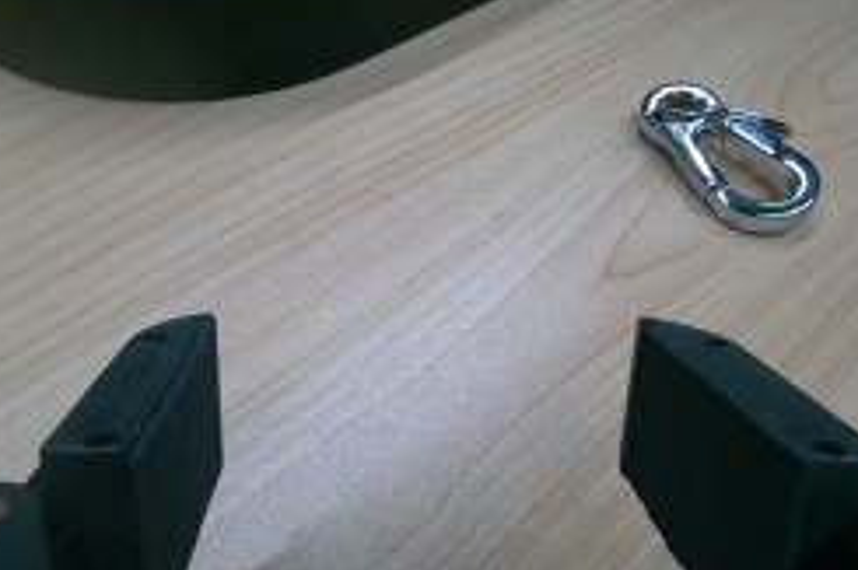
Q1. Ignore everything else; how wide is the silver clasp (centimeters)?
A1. 2.5 cm

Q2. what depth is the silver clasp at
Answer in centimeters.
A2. 18.3 cm

